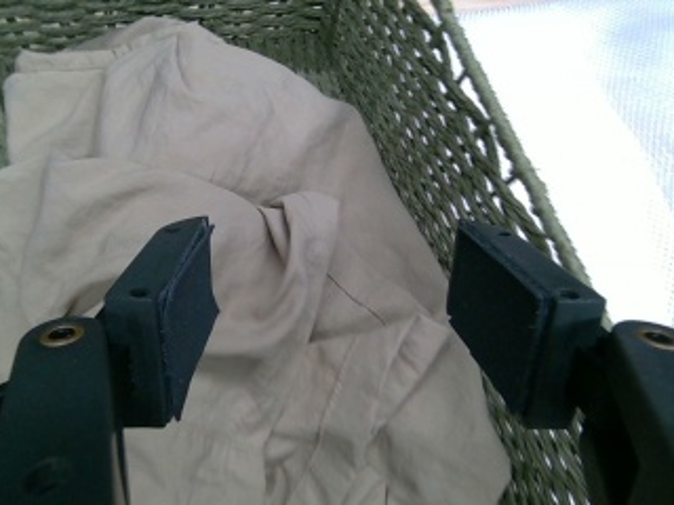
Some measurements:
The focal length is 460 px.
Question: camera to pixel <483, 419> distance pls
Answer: ~22.2 centimeters

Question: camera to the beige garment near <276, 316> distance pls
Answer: ~18.6 centimeters

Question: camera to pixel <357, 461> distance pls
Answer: ~20.0 centimeters

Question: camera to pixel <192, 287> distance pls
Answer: ~8.7 centimeters

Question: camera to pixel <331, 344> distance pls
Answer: ~20.3 centimeters

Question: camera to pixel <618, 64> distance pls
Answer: ~38.7 centimeters

